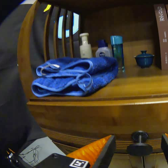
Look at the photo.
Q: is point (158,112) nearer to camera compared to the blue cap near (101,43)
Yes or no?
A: Yes
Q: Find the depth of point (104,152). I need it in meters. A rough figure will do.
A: ~0.09 meters
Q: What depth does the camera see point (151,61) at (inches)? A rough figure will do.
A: ~12 inches
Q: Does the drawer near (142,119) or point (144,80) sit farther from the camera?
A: Point (144,80)
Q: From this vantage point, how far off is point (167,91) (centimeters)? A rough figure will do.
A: ~12 centimeters
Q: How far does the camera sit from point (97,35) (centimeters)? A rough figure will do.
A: ~49 centimeters
